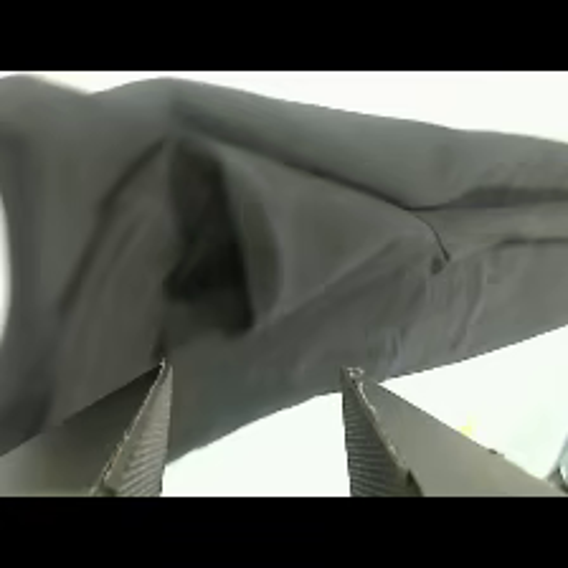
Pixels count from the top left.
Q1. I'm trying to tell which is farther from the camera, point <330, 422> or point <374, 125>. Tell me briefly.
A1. Comparing point <374, 125> and point <330, 422>, the more distant object is point <330, 422>.

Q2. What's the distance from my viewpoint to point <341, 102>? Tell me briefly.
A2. The distance from the camera to point <341, 102> is 295mm.

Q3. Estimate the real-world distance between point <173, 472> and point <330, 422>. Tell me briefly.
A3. A string stretched from point <173, 472> to point <330, 422> would measure 122mm.

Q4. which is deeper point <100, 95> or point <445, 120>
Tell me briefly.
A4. Seen from the camera, of point <100, 95> and point <445, 120> the further one is point <445, 120>.

